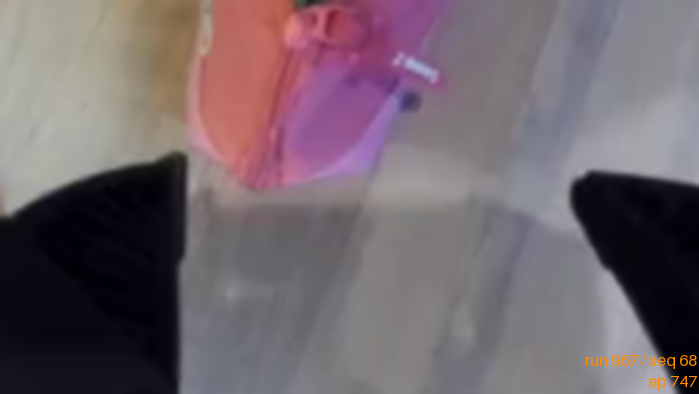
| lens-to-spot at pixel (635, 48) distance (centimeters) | 38 |
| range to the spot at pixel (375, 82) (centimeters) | 31 |
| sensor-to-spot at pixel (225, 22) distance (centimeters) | 30 |
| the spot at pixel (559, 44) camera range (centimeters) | 38 |
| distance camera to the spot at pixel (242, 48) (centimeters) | 29 |
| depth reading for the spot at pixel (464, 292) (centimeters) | 36 |
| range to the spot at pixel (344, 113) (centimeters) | 31 |
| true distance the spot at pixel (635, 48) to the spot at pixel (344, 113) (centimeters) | 14 |
